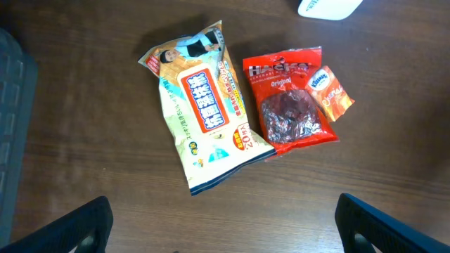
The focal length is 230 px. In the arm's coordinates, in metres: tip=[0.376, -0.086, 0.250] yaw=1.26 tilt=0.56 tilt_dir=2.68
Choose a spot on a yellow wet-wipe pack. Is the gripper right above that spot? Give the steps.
Yellow wet-wipe pack: pixel (219, 145)
Where the gripper would land: (208, 165)
Gap right in the image ≈ 0.016 m
Gap up in the image ≈ 0.030 m
Image right, in the arm's axes = (cos(yaw), sin(yaw)) = (cos(1.26), sin(1.26)) = (0.306, 0.952)
Image up, in the arm's axes = (-sin(yaw), cos(yaw)) = (-0.952, 0.306)
Move = gap right · image right + gap up · image up = 0.016 · (0.306, 0.952) + 0.030 · (-0.952, 0.306) = (-0.024, 0.024) m
Goal = tip + move = (0.376, -0.086) + (-0.024, 0.024) = (0.352, -0.062) m
Distance to move = √((-0.024)² + 0.024²) = 0.034 m
Lined up (within 0.02 m)? 0.034 ≥ 0.02, so no
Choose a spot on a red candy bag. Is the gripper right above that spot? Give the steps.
Red candy bag: pixel (296, 127)
Where the gripper would land: (208, 165)
Gap right in the image ≈ 0.124 m
Gap up in the image ≈ 0.057 m
Image right, in the arm's axes = (cos(yaw), sin(yaw)) = (cos(1.26), sin(1.26)) = (0.306, 0.952)
Image up, in the arm's axes = (-sin(yaw), cos(yaw)) = (-0.952, 0.306)
Move = gap right · image right + gap up · image up = 0.124 · (0.306, 0.952) + 0.057 · (-0.952, 0.306) = (-0.016, 0.135) m
Goal = tip + move = (0.376, -0.086) + (-0.016, 0.135) = (0.360, 0.049) m
Distance to move = √((-0.016)² + 0.135²) = 0.136 m
Lined up (within 0.02 m)? 0.136 ≥ 0.02, so no
